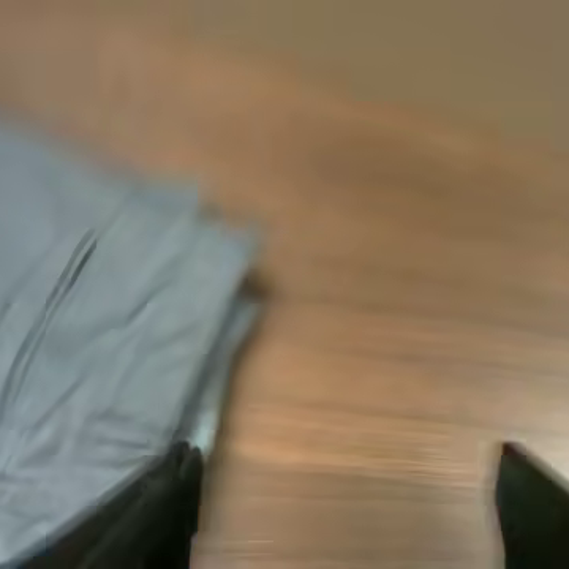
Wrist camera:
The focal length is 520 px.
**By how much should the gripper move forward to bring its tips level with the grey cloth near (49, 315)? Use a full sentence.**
The axial distance from the jaws to the grey cloth near (49, 315) is 20.6 centimeters.

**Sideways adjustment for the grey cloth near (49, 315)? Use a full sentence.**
The side-to-side move that centers the gripper on the grey cloth near (49, 315) is 18.7 centimeters left.

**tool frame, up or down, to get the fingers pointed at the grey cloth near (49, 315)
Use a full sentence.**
In the gripper's own frame, pointing straight at the grey cloth near (49, 315) requires the gripper to move down.

